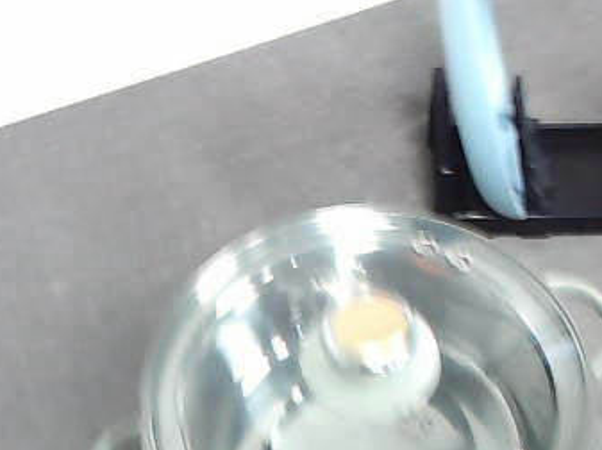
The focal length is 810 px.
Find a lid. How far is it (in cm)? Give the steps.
Position in the image: (365, 393)
Edge pixels: (146, 366), (573, 446)
Size in the image = sqrt((573 - 146)**2 + (446 - 366)**2) = 434 px
Real size ~ 23.2 cm
Distance from the camera = focal length * real size / size in the image = 810 * 23.2 / 434 = 43.3 cm
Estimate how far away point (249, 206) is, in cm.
69.8
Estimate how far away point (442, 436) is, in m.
0.535
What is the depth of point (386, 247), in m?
0.492
